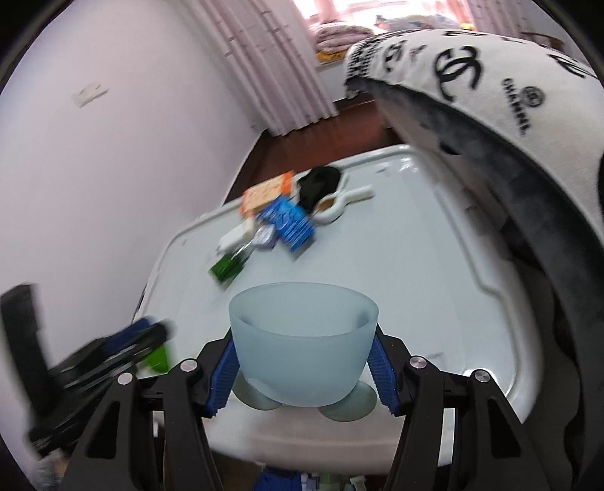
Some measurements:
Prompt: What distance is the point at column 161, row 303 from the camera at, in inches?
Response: Around 15.7in

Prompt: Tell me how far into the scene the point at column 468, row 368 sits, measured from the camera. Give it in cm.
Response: Around 14.2cm

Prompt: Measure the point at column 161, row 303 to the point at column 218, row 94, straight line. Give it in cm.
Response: Around 154.0cm

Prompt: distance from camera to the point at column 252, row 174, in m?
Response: Around 1.464m

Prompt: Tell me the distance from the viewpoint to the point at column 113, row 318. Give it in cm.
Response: Around 52.3cm

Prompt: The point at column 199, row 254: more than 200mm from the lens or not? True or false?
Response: True

